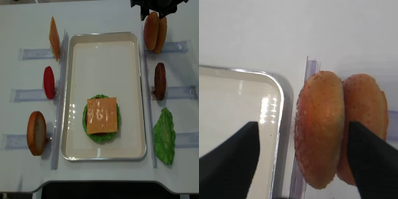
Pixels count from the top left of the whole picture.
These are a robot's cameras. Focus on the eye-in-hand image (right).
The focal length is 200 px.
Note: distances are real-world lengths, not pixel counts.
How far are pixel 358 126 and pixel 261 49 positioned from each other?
17.4cm

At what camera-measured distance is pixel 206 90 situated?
251 mm

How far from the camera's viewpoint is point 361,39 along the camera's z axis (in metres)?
0.233

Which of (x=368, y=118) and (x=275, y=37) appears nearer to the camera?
(x=368, y=118)

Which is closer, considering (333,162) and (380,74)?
(333,162)

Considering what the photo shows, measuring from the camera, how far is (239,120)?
247 mm

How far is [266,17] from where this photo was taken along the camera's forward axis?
0.245 meters

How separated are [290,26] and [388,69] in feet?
0.412

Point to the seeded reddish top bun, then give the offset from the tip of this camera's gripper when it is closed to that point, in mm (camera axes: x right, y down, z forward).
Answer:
[320, 126], offset (11, -4, 6)

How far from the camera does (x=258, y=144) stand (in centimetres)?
12.3

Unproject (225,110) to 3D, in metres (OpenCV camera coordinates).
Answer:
(-0.088, 0.013, 0.248)

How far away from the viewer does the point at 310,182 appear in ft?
0.494

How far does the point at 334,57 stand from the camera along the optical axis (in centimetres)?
23.7

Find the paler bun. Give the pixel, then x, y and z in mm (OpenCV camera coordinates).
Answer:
(365,120), at (47, 15, 142)

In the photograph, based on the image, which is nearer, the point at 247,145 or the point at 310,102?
the point at 247,145

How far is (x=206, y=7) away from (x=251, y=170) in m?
0.226

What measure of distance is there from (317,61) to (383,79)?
0.078 m

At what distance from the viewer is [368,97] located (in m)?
0.147

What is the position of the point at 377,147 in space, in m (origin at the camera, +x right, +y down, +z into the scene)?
(0.034, 0.021, 0.087)
